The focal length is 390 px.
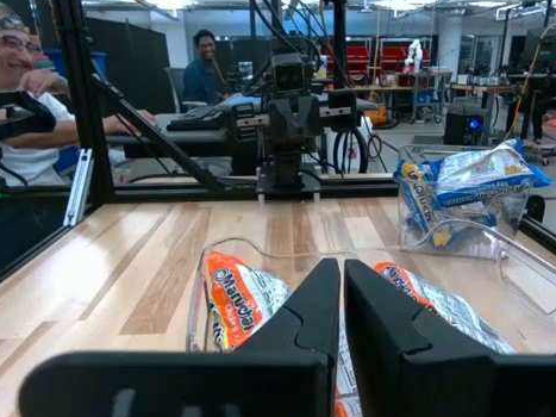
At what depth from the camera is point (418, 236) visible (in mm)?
537

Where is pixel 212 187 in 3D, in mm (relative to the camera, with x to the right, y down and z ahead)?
(-127, -41, 776)

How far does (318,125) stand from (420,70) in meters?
4.870

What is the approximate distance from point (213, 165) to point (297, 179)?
1.580ft

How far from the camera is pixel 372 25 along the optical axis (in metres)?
4.906

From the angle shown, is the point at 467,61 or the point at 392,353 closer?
the point at 392,353

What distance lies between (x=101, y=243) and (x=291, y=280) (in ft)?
1.013

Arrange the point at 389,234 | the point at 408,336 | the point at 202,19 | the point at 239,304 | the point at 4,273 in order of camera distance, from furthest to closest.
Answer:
the point at 202,19
the point at 389,234
the point at 4,273
the point at 239,304
the point at 408,336

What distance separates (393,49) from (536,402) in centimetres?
552.9

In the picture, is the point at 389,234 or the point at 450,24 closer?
the point at 389,234

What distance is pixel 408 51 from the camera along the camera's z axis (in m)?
4.845

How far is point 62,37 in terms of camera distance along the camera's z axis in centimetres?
70.2

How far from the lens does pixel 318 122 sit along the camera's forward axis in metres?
0.595

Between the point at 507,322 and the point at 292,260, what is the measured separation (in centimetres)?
26.9

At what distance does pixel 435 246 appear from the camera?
0.523 metres

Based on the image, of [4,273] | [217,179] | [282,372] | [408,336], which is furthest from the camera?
[217,179]

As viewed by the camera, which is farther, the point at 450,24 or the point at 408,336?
the point at 450,24

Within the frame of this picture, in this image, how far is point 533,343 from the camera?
0.343m

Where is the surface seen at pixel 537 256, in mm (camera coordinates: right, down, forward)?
(347, 64, 487)

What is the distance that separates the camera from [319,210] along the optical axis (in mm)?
715

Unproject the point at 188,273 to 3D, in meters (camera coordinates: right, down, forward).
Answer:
(-0.112, 0.083, 0.502)

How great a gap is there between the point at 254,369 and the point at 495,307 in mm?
445

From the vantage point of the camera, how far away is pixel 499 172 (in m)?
0.464
